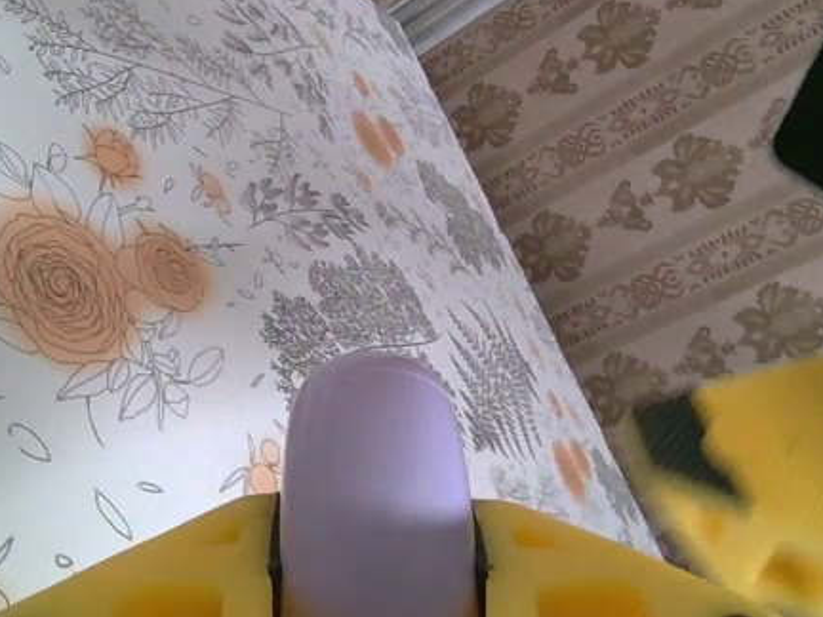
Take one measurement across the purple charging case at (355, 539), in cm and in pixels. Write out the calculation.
Actual span ≈ 1.9 cm
Endpoints: (279, 541), (475, 536)
Span in the image = √((475 - 279)² + (541 - 536)²) = 196 px
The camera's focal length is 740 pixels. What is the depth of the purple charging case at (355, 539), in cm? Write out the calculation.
Depth = focal length × actual span / span in the image = 740 × 1.9 / 196 = 7.2 cm
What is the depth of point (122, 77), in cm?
24.9
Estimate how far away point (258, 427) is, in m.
0.22
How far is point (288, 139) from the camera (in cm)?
34.0
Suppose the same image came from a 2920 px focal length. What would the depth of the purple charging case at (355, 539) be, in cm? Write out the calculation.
Depth = focal length × actual span / span in the image = 2920 × 1.9 / 196 = 28.3 cm
